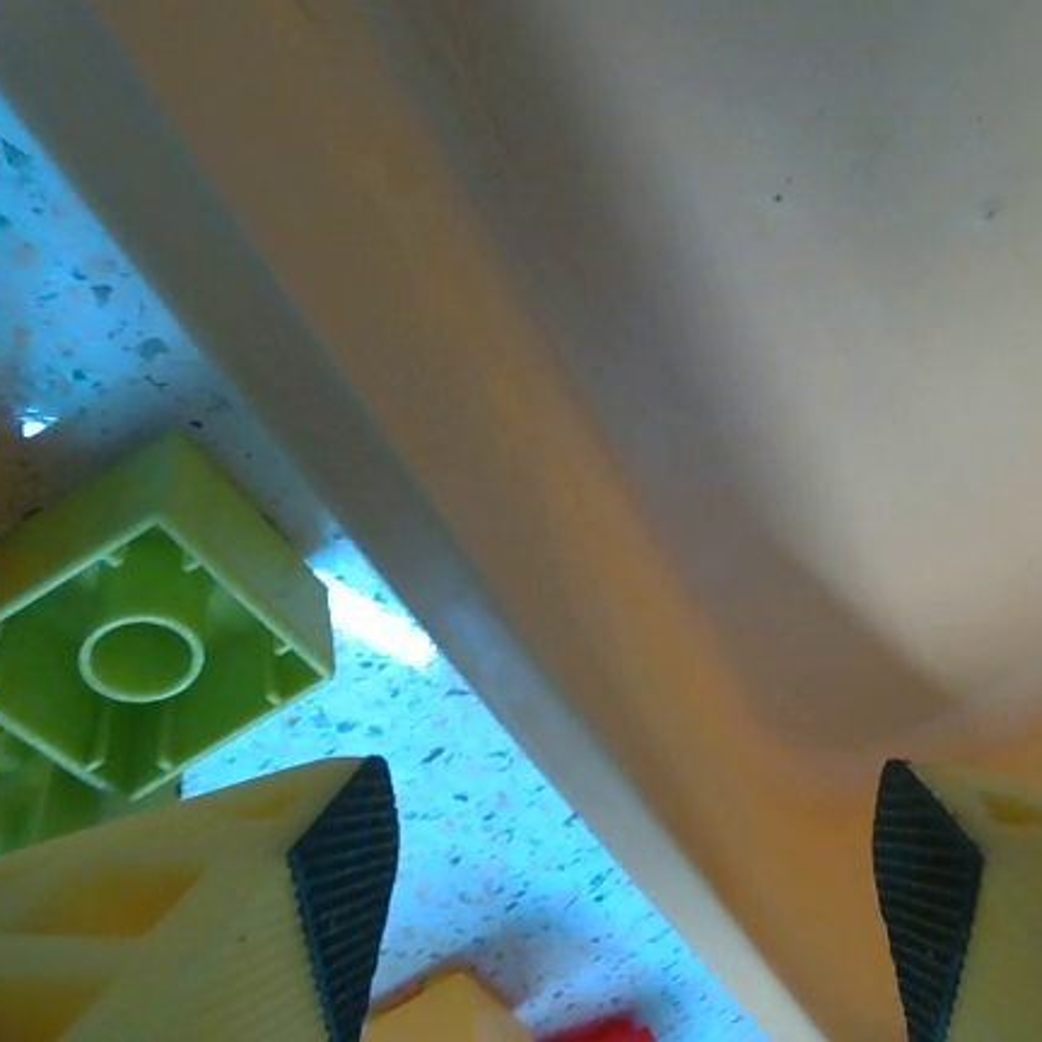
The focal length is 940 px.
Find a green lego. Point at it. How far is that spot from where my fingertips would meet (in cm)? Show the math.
Where the fingertips would meet: pixel (634, 806), depth ≈ 9.3 cm
Green lego: pixel (136, 621), depth ≈ 10.6 cm
Ahead = object depth - fingertip depth = 10.6 - 9.3 = 1.3 cm
Right of the fingertips ≈ -5.7 cm
Down from the fingertips ≈ -1.6 cm
Total distance = √(ahead² + right² + down²) = √(1.3² + (-5.7)² + (-1.6)²) = 6.1 cm
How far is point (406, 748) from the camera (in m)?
0.16
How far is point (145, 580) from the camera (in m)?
0.11
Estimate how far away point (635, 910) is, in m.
0.20
